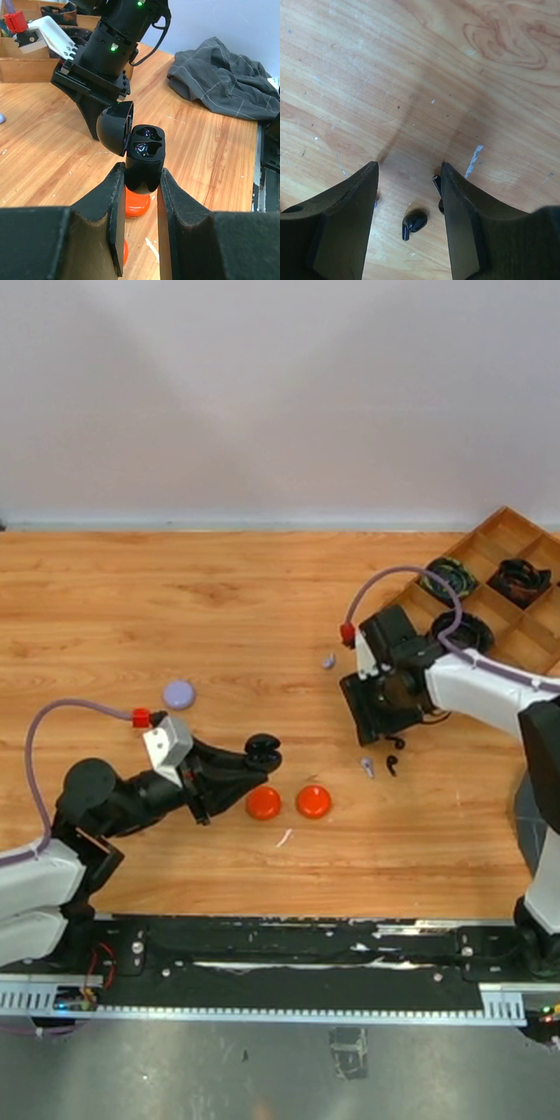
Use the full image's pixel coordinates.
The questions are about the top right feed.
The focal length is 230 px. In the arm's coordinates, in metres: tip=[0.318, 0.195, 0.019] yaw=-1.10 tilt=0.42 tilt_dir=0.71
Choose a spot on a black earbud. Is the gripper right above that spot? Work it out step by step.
Black earbud: pixel (415, 221)
Spot straight below the gripper: (410, 164)
Offset right in the picture ≈ 0.004 m
Offset up in the picture ≈ -0.045 m
Picture right, in the arm's axes = (cos(yaw), sin(yaw)) = (cos(-1.10), sin(-1.10)) = (0.454, -0.891)
Picture up, in the arm's axes = (-sin(yaw), cos(yaw)) = (0.891, 0.454)
Move = offset right × picture right + offset up × picture up = 0.004 × (0.454, -0.891) + (-0.045) × (0.891, 0.454) = (-0.038, -0.024) m
Target = tip + move = (0.318, 0.195) + (-0.038, -0.024) = (0.280, 0.171) m
Length of the move = √((-0.038)² + (-0.024)²) = 0.045 m
Lined up (within 0.02 m)? 0.045 ≥ 0.02, so no
